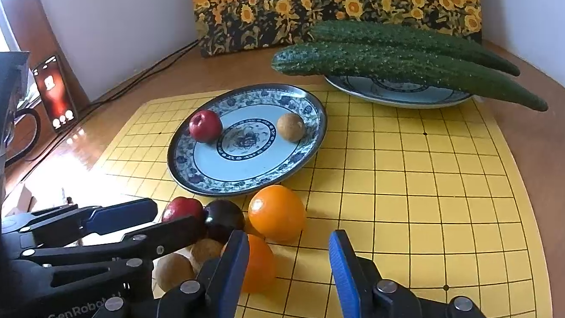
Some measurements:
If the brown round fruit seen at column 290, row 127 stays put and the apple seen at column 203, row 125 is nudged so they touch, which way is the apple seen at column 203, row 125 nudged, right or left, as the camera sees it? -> Right
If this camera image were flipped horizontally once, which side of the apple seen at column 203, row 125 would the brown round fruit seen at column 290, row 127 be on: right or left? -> Left
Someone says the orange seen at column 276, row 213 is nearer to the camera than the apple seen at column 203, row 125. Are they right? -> Yes
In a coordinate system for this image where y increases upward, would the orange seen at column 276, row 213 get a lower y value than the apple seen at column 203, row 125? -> Yes
